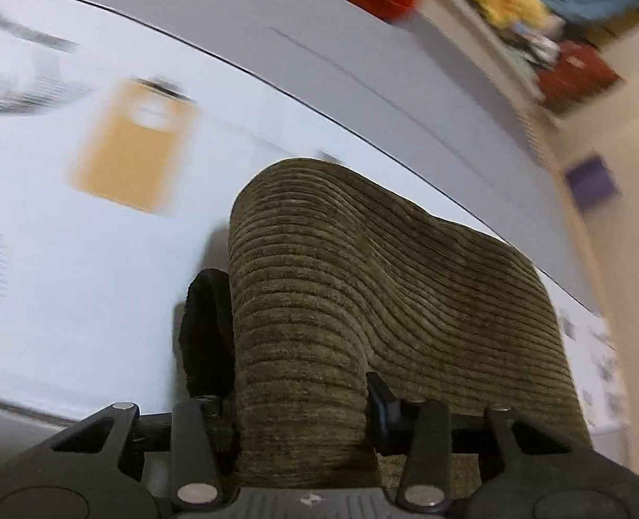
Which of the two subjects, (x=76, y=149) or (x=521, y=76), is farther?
(x=521, y=76)

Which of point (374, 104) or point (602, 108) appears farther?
point (602, 108)

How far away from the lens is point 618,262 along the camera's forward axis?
1216mm

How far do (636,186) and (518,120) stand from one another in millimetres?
597

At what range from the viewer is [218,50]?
0.335m

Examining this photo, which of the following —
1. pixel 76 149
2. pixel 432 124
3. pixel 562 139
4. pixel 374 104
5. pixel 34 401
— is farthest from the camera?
pixel 562 139

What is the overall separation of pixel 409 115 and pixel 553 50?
1321 mm

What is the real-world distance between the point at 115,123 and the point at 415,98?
20.63 inches

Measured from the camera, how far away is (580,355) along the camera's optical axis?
0.707 m

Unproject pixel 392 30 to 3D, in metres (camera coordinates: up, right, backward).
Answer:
(0.514, 0.162, -0.746)

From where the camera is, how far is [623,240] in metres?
1.217

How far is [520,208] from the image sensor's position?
772 mm

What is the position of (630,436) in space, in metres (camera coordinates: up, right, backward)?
(-0.592, 1.111, -0.925)

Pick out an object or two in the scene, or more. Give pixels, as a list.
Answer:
- pants [376,295]

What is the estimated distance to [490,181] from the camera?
69.3cm

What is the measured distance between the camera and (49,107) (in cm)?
19.9

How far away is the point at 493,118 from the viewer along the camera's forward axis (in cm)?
100.1

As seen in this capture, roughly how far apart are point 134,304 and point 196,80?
206mm
